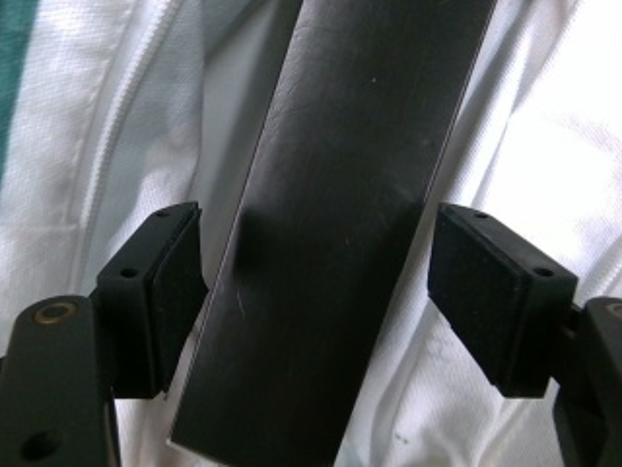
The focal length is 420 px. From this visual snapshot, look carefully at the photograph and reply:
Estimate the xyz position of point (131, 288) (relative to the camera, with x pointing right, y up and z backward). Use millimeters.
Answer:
(-30, -9, -69)

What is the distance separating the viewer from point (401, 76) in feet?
0.362

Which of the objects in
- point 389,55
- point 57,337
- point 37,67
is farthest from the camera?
point 389,55

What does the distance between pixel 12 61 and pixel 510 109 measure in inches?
5.68

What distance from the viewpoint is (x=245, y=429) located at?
0.122m

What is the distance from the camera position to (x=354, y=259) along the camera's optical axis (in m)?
0.115

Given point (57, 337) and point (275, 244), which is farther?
point (275, 244)

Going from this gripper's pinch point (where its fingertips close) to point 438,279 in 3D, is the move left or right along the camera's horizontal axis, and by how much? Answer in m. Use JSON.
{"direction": "right", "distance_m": 0.027}

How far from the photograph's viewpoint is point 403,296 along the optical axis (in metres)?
0.159

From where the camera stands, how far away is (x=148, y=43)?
0.094 m

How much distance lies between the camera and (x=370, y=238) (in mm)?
115

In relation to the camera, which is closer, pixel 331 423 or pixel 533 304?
pixel 533 304

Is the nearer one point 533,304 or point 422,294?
point 533,304

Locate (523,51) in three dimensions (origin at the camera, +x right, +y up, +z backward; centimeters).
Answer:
(7.2, 6.2, -14.6)

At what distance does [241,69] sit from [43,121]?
9.1cm

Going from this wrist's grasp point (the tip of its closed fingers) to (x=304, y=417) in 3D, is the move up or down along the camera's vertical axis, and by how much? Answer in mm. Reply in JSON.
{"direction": "down", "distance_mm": 51}

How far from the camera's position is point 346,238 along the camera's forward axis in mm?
115

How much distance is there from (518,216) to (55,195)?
0.141 meters

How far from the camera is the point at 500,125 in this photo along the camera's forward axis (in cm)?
14.8

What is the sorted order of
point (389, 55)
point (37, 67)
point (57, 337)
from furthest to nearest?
point (389, 55)
point (37, 67)
point (57, 337)

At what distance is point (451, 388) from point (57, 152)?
13.7 cm

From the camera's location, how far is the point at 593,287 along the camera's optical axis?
0.142m

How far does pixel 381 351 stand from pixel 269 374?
0.056m

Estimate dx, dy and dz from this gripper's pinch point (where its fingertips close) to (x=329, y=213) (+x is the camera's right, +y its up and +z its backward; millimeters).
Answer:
(1, 7, -3)

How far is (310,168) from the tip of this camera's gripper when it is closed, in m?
0.020

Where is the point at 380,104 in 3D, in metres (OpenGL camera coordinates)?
(0.018, 0.034, -0.111)
